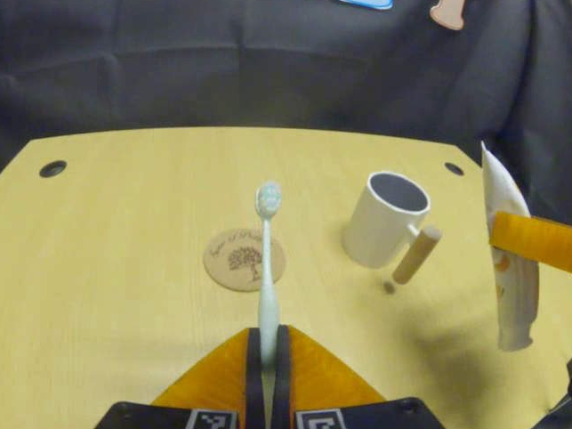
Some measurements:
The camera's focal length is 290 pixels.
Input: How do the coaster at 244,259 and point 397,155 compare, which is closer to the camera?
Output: the coaster at 244,259
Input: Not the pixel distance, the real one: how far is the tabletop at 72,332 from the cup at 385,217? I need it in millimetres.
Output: 364mm
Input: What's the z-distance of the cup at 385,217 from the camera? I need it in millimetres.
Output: 298mm
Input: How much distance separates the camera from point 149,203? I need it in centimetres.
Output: 38.5cm
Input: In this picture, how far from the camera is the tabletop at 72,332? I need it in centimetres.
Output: 20.7cm
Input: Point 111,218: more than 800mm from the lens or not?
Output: no
